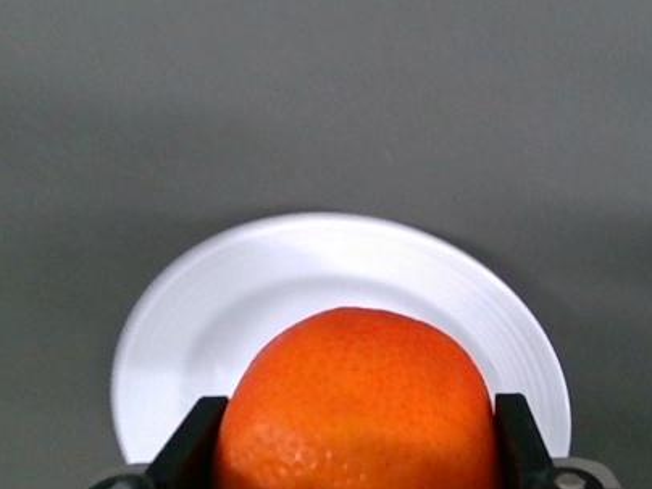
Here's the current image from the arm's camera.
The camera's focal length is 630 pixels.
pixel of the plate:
(205,320)
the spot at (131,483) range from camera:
12.2cm
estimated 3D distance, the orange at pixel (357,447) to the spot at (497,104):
19.5cm
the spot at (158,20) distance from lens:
28.7cm
